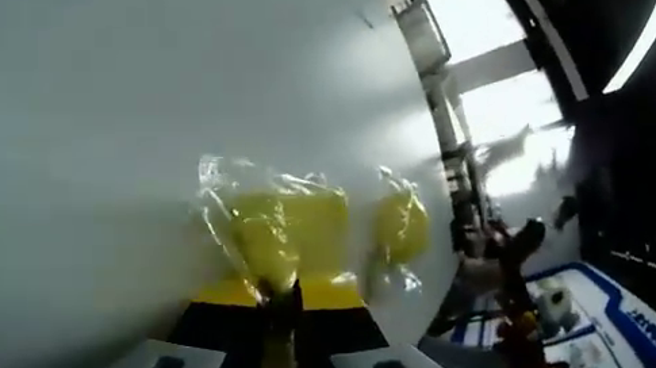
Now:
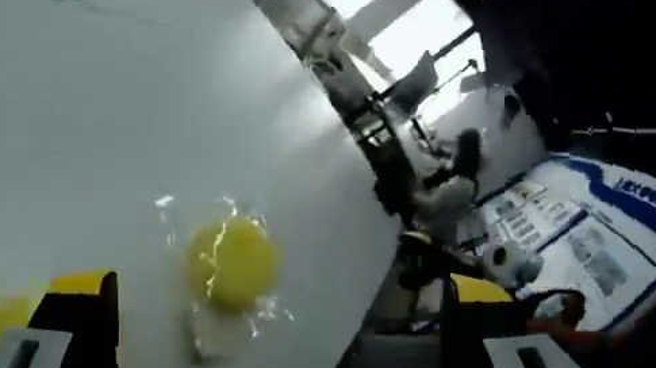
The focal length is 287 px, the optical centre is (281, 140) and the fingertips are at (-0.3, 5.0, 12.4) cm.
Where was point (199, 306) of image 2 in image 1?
[389, 249]
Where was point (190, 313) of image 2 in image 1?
[376, 254]
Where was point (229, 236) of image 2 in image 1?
[414, 204]
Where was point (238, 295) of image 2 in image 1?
[411, 251]
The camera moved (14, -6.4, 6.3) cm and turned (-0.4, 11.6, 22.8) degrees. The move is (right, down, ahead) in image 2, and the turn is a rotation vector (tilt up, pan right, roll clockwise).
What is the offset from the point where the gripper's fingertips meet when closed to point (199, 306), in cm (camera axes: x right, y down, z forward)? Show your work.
Match in image 1: (389, 249)
Lens distortion: too large to triangulate
Estimated depth ≈ 20.5 cm
Right of the camera ≈ -6.9 cm
Down from the camera ≈ 13.9 cm
Offset = (right, down, depth) - fingertips = (-6.9, 13.9, 20.5) - (-0.3, 5.0, 12.4) = (-6.6, 8.9, 8.1) cm
Between the fingers? no
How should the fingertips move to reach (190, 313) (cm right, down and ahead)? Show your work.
Match in image 1: (376, 254)
Lens distortion: too large to triangulate
Estimated depth ≈ 19.4 cm
Right of the camera ≈ -7.4 cm
Down from the camera ≈ 14.0 cm
Offset = (right, down, depth) - fingertips = (-7.4, 14.0, 19.4) - (-0.3, 5.0, 12.4) = (-7.1, 9.0, 7.0) cm
Between the fingers? no
